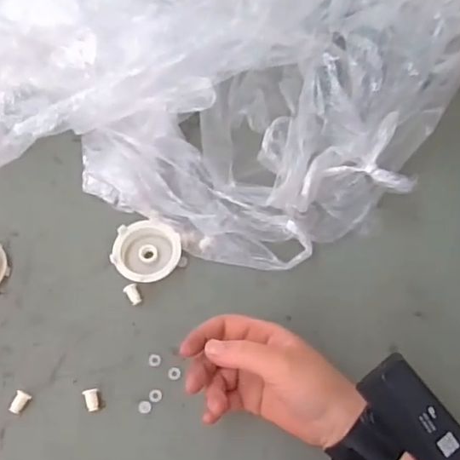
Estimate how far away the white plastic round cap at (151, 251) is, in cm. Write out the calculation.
Edges: (109, 256), (183, 256)
Physical size ≈ 6.0 cm
Size in pixels = 183 - 109 = 74 px
Focal length ≈ 540 px
Distance from the camera = focal length × physical size / size in pixels = 540 × 6.0 / 74 = 43.8 cm
